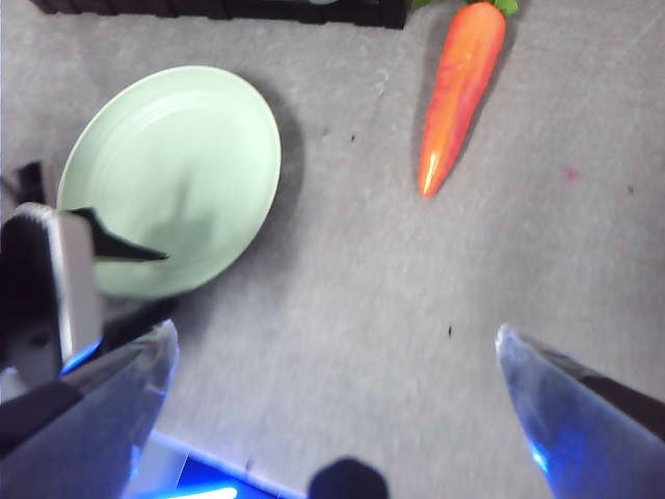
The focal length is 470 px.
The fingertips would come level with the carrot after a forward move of 23.1 centimeters.
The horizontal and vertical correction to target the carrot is 8.2 centimeters right and 5.7 centimeters up.
